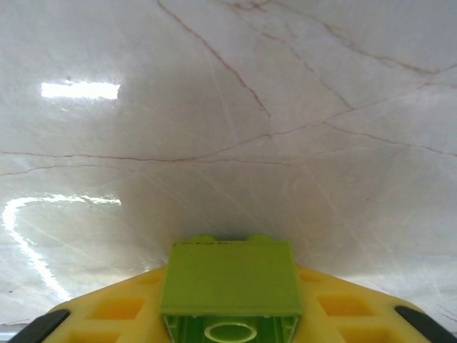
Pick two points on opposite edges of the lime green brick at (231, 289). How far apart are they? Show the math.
Actual size ~ 3.2 cm
Edges: (163, 289), (300, 289)
Size in pixels = 300 - 163 = 137 px
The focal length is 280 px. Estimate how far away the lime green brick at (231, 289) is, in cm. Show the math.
Depth = focal length * actual size / size in pixels = 280 * 3.2 / 137 = 6.5 cm
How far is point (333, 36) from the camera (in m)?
0.047
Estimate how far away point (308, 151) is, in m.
0.061
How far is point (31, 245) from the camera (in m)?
0.086
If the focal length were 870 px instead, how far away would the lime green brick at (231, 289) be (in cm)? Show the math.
Depth = focal length * actual size / size in pixels = 870 * 3.2 / 137 = 20.3 cm
